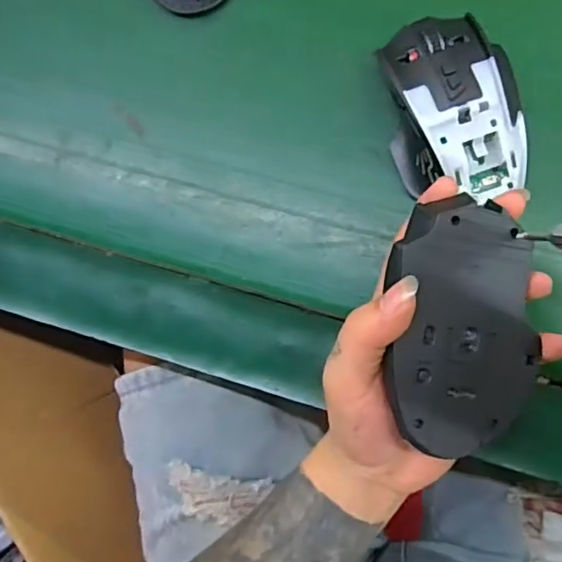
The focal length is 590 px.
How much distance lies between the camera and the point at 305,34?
1.201 ft

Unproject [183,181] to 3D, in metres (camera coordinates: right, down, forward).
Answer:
(-0.058, -0.062, 0.368)

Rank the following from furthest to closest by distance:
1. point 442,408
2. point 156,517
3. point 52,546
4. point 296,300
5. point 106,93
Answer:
point 52,546, point 156,517, point 106,93, point 296,300, point 442,408

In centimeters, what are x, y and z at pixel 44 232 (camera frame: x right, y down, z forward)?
(-14.8, -3.1, 38.4)

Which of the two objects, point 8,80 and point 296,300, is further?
point 8,80

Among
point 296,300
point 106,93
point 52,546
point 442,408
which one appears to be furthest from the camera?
point 52,546

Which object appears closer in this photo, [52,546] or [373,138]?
[373,138]

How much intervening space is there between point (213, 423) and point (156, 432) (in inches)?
1.82

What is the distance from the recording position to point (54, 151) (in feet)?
1.237

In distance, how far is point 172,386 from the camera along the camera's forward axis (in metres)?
0.423

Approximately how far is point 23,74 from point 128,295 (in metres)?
0.167

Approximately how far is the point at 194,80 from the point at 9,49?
12.7 centimetres

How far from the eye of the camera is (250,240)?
14.15 inches

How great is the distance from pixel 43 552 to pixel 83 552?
0.106ft

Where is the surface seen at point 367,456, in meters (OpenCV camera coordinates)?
(0.042, 0.082, 0.279)

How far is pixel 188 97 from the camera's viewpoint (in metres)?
0.380

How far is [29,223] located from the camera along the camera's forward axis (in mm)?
386

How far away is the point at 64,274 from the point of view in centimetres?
36.8

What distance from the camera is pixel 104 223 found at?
0.376 metres

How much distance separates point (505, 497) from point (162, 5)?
43.4 centimetres

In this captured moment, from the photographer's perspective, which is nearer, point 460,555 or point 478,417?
point 478,417

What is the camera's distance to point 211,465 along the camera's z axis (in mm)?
412

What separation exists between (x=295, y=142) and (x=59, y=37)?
0.174m
